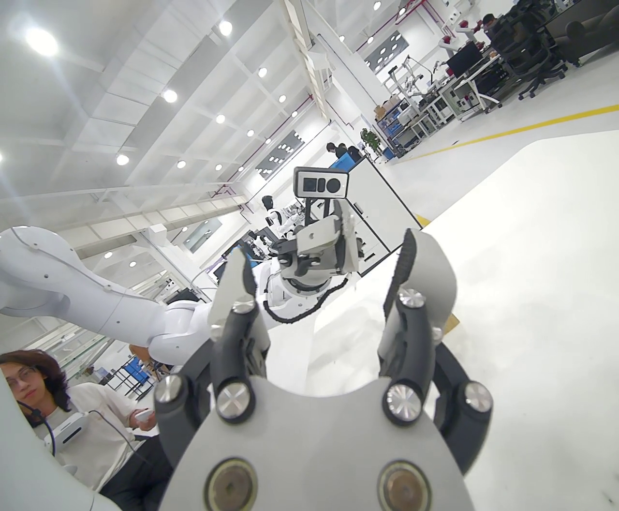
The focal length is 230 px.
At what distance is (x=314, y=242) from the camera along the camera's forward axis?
0.290 m

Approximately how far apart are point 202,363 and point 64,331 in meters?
7.374

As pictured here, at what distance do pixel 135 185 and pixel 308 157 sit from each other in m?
4.232

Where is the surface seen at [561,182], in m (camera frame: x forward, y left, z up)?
(0.304, -0.353, 0.086)

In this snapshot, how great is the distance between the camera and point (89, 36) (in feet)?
7.678

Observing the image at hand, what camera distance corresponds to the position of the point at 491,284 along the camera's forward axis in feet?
0.908

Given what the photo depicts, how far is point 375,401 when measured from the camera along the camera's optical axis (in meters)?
0.060

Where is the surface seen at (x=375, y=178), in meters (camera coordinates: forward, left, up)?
(2.094, -0.577, 0.592)

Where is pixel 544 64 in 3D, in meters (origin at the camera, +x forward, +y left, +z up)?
(2.671, -3.018, 2.323)

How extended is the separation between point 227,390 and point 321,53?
6.315 metres

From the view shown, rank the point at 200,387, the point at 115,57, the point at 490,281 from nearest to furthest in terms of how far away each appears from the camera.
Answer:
the point at 200,387 → the point at 490,281 → the point at 115,57

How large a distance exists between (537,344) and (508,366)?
0.103 feet

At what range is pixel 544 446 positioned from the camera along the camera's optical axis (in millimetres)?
132

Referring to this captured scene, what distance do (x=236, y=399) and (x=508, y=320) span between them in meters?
0.279

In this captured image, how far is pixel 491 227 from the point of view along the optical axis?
1.159 ft

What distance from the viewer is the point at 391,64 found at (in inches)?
224.87

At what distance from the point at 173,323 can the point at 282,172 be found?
263.57 inches

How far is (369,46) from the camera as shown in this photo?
224.27 inches

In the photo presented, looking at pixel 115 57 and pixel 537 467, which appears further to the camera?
pixel 115 57

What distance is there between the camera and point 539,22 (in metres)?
2.460

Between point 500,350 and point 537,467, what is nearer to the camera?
point 537,467

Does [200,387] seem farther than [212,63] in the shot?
No

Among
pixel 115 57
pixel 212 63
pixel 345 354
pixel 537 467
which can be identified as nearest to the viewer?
pixel 537 467
